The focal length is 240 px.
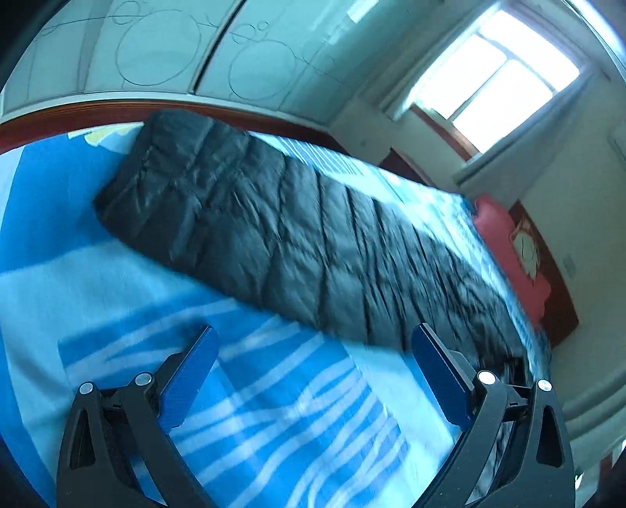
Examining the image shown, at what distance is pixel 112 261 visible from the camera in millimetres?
101

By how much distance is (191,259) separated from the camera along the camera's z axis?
5.05 inches

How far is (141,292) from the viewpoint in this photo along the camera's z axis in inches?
4.11

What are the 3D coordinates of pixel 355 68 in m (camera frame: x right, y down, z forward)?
(0.346, -1.657, 1.540)

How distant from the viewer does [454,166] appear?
1.510 meters

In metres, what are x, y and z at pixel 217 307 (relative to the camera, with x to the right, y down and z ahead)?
(-0.056, 0.027, 0.128)

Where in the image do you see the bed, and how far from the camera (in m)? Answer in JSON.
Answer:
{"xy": [273, 410], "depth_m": 0.104}

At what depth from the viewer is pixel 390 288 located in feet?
0.680

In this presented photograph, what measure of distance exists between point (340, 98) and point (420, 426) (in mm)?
2330

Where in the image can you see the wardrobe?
(164, 51)

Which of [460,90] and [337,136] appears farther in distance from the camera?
[337,136]

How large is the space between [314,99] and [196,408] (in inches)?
84.48

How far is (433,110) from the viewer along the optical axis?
1.589 meters

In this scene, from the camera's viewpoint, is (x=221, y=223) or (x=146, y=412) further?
(x=221, y=223)

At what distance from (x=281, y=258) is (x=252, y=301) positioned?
0.037 m

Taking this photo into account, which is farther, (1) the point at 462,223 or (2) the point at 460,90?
(2) the point at 460,90

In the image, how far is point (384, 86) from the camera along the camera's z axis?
1.609m

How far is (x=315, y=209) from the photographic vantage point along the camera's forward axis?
0.692 ft

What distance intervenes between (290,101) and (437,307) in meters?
1.909
